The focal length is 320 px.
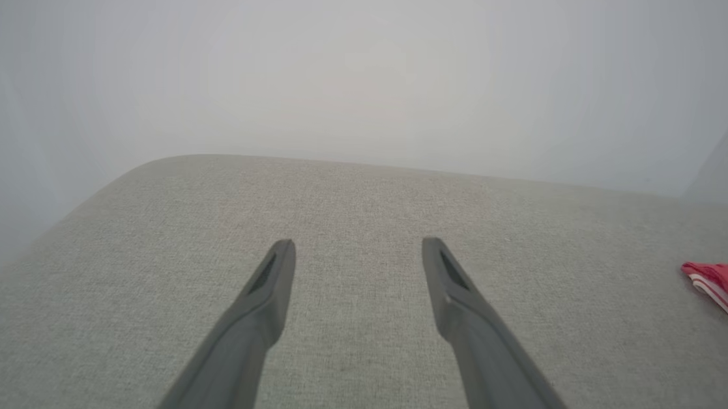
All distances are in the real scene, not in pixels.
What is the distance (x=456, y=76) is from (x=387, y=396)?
20.00 inches

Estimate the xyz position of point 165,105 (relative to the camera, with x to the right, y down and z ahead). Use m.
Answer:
(-0.373, -0.187, 0.583)

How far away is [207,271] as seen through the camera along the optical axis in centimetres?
25.7

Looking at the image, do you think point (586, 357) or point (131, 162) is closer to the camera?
point (586, 357)

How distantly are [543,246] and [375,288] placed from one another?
0.556 ft

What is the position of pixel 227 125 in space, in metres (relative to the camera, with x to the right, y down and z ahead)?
(-0.261, -0.152, 0.598)

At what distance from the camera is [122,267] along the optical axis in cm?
25.9

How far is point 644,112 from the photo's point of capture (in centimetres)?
56.2

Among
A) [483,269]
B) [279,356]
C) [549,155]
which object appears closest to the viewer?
[279,356]

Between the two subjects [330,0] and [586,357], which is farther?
[330,0]

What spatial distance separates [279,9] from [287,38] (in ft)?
0.144

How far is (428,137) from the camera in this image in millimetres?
600

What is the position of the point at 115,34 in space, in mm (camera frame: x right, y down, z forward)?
(-427, -293, 516)

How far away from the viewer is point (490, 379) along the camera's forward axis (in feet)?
0.202

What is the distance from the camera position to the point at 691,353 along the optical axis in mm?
215

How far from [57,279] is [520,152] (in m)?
0.681

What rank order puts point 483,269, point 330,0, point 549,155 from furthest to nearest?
point 549,155 → point 330,0 → point 483,269

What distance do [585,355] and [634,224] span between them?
0.215 meters

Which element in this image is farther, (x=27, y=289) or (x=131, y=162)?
(x=131, y=162)

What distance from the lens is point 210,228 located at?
0.303 metres

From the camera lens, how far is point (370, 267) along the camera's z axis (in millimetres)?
266

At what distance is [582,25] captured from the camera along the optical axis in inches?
19.25

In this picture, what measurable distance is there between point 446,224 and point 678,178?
2.137 feet
